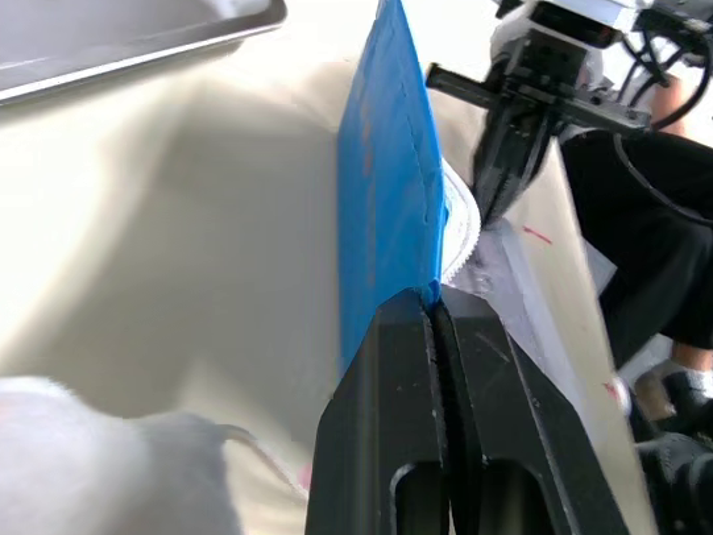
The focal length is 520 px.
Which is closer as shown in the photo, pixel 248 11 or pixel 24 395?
pixel 24 395

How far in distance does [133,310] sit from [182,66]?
0.135 meters

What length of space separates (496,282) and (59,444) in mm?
183

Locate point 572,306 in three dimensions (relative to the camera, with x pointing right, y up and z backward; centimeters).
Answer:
(11.1, -2.0, -26.1)

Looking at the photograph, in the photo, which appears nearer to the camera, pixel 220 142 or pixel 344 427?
pixel 344 427

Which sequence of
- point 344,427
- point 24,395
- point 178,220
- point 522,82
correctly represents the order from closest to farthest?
point 344,427, point 24,395, point 178,220, point 522,82

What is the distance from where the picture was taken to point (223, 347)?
15.4 centimetres

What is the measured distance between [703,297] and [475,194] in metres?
0.957

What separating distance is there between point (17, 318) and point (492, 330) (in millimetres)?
120

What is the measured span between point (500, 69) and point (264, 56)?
125 mm

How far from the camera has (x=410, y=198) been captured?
118 millimetres

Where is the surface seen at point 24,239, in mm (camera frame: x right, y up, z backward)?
(-93, 8, -147)

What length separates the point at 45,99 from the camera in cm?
18.1

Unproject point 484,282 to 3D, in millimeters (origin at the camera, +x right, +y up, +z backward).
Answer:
(59, -7, -235)

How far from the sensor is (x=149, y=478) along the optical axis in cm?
11.8

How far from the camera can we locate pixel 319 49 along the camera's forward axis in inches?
12.20

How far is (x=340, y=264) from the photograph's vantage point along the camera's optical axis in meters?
0.193

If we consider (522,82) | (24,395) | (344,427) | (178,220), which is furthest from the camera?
(522,82)

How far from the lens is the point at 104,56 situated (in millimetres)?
202

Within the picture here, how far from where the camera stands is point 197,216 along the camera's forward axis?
7.08 inches

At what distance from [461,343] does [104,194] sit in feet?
0.462

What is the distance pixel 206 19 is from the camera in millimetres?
269

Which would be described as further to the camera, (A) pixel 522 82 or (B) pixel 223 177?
(A) pixel 522 82
